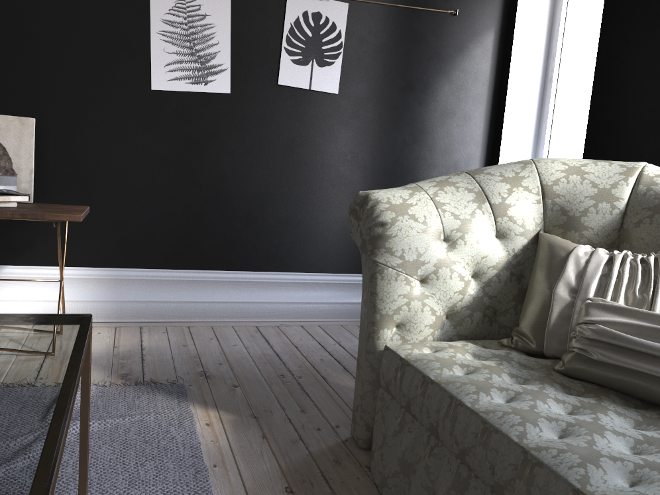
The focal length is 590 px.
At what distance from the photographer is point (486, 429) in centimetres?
144

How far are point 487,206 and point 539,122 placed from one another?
7.80ft

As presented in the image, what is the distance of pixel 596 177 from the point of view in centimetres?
221

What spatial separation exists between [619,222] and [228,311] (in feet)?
7.95

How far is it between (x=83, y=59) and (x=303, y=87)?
1.30 meters

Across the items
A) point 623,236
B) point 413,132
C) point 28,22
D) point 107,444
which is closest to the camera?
point 107,444

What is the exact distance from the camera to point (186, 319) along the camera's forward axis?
12.2 feet

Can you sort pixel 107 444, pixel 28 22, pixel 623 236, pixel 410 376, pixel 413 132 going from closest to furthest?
pixel 410 376 → pixel 107 444 → pixel 623 236 → pixel 28 22 → pixel 413 132

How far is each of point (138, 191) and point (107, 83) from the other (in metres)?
0.64

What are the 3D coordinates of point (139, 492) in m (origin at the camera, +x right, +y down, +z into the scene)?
(-0.57, 0.73, 1.74)

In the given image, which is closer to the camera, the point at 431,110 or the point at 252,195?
the point at 252,195

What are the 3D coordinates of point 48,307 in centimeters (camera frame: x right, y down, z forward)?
(-165, 35, 344)

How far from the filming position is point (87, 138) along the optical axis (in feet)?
11.2

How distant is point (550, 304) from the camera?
1.94 metres

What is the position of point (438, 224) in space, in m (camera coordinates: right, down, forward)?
(0.40, -0.08, 2.15)

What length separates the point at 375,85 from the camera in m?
3.93

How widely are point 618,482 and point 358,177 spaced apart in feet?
9.85

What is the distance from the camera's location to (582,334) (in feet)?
5.59

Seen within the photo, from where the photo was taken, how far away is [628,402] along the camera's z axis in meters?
1.59

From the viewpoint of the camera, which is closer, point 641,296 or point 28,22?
point 641,296

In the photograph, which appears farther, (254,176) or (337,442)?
(254,176)

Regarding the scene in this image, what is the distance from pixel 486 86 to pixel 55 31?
2.79m

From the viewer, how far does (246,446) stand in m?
2.10
